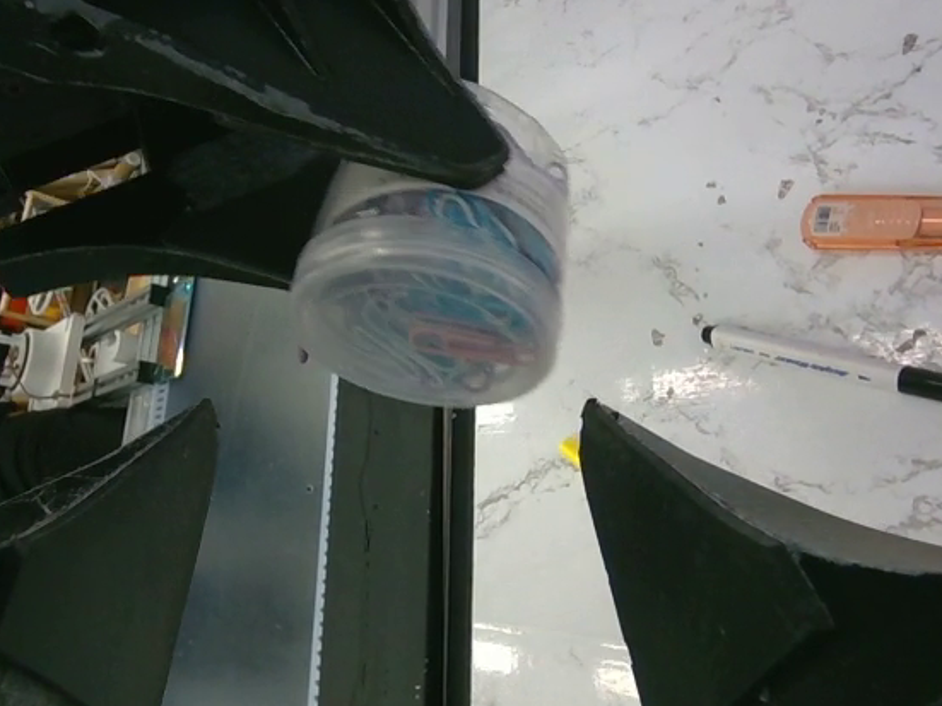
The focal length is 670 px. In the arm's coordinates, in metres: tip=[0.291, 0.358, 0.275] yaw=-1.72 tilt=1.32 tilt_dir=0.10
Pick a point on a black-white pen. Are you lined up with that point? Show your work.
Black-white pen: pixel (850, 366)
Where the gripper would land if lowered straight down: (769, 504)
Error right in the image ≈ 0.050 m
Error up in the image ≈ 0.057 m
Image right, in the arm's axes = (cos(yaw), sin(yaw)) = (cos(-1.72), sin(-1.72)) = (-0.149, -0.989)
Image up, in the arm's axes = (-sin(yaw), cos(yaw)) = (0.989, -0.149)
Move = error right · image right + error up · image up = 0.050 · (-0.149, -0.989) + 0.057 · (0.989, -0.149) = (0.049, -0.058) m
Target = tip + move = (0.291, 0.358) + (0.049, -0.058) = (0.340, 0.300) m
Length of the move = √(0.049² + (-0.058)²) = 0.076 m
Lined up (within 0.02 m)? 0.076 ≥ 0.02, so no
